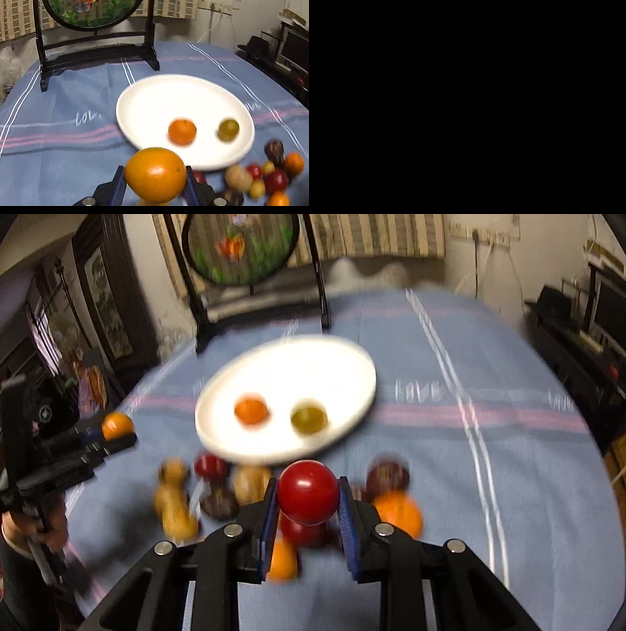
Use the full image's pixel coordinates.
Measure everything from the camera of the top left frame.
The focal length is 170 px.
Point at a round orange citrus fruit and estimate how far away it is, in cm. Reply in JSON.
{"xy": [155, 173], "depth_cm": 10.0}
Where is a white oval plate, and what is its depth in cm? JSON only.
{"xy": [148, 105], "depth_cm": 33.7}
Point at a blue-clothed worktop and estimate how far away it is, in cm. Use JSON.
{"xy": [43, 144], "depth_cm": 24.4}
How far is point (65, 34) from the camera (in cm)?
88.6
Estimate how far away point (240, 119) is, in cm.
30.8
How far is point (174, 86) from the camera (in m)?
0.384
